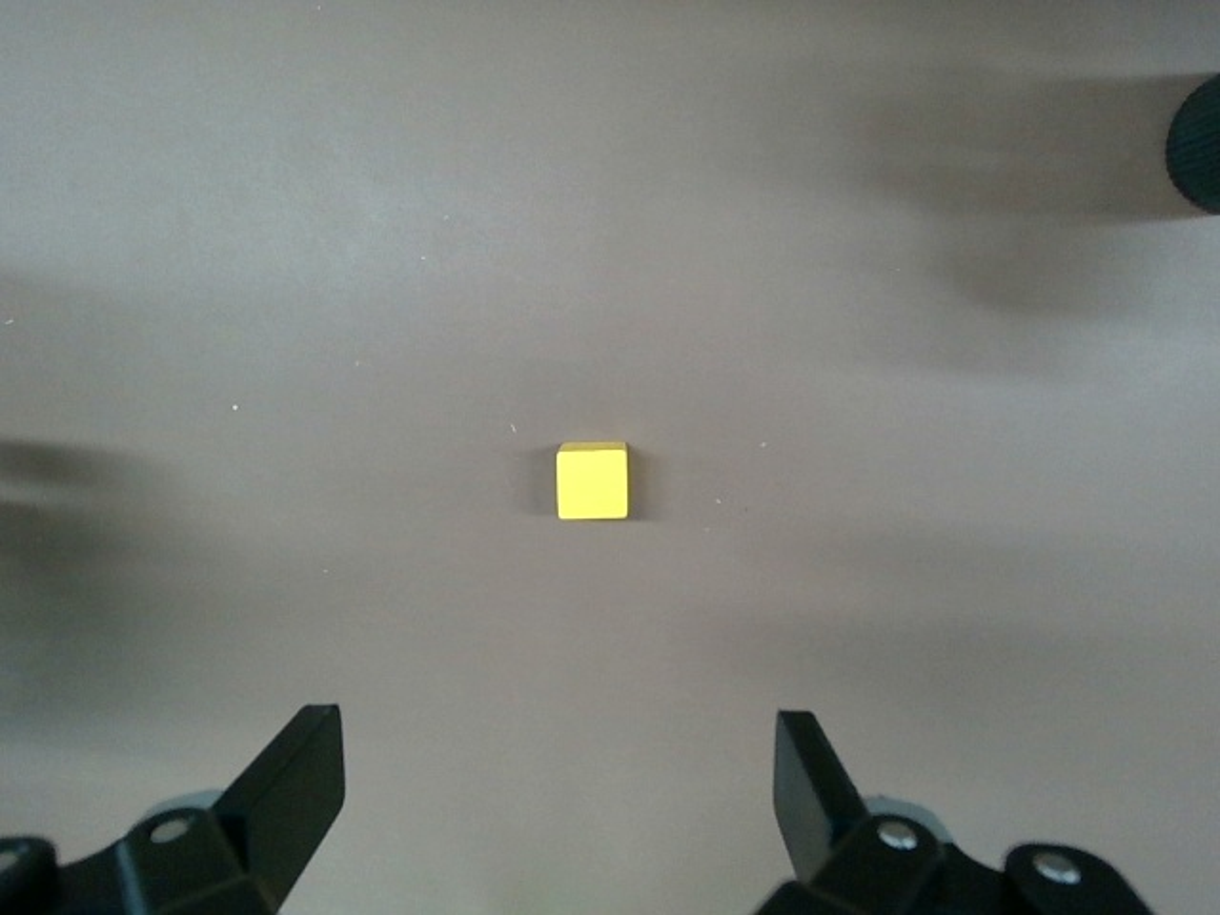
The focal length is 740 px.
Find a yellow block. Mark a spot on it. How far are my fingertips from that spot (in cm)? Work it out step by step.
Where the fingertips would meet: at (566, 729), depth ≈ 16.4 cm
Yellow block: at (591, 467), depth ≈ 52.3 cm
Ahead = object depth − fingertip depth = 52.3 − 16.4 = 35.9 cm
Right of the fingertips ≈ -0.5 cm
Down from the fingertips ≈ -5.4 cm
Distance = √(ahead² + right² + down²) = √(35.9² + (-0.5)² + (-5.4)²) = 36.3 cm
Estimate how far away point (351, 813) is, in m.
0.63
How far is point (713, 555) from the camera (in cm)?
57.9
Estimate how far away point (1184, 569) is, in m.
0.56
